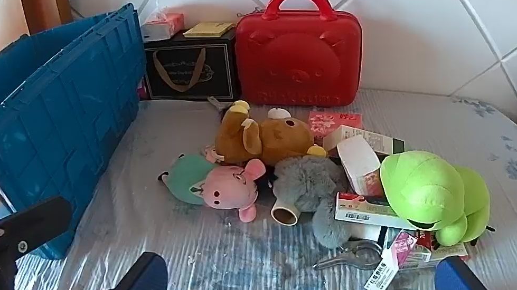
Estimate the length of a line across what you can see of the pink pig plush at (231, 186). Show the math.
Actual span ≈ 9.1 cm
Opposite edges: (204, 180), (257, 192)
Apparent span = √((257 − 204)² + (192 − 180)²) = 54 px
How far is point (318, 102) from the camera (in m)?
0.790
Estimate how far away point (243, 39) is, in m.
0.705
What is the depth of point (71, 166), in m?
0.449
